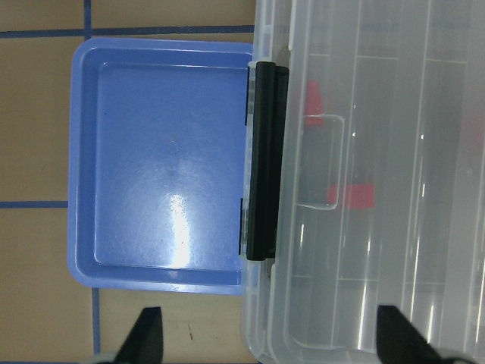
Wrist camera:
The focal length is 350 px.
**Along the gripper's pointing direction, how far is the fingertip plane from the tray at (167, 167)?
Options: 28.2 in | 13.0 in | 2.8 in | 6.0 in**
13.0 in

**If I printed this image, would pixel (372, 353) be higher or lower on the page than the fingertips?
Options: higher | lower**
lower

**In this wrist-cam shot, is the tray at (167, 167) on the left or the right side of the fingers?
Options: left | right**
left

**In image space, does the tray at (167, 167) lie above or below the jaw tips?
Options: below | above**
above

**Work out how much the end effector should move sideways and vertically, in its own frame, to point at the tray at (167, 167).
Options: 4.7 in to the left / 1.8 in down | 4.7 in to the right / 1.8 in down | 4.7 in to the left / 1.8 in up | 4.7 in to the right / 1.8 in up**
4.7 in to the left / 1.8 in up

